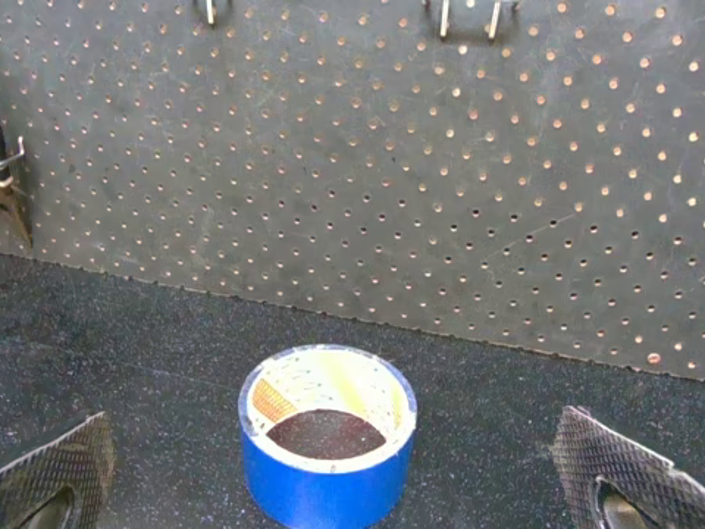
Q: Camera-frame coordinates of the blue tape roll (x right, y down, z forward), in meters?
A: (-0.009, 0.103, 0.221)
